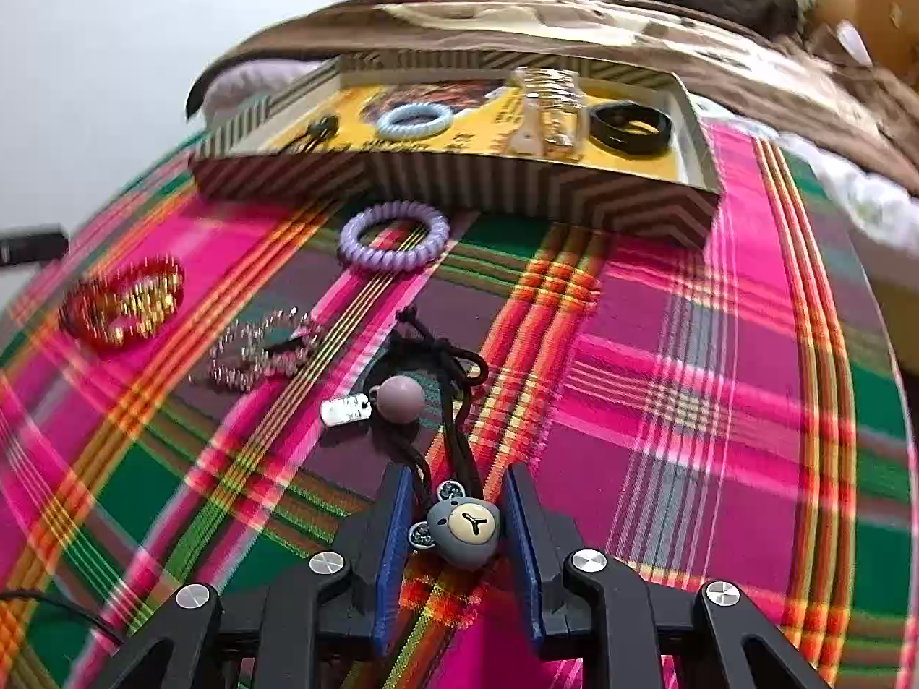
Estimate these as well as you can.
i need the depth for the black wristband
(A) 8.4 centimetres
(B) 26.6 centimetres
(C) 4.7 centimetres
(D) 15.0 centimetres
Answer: B
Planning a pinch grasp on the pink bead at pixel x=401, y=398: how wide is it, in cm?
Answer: 1.5 centimetres
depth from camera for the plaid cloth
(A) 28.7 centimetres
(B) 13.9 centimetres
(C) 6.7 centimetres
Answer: B
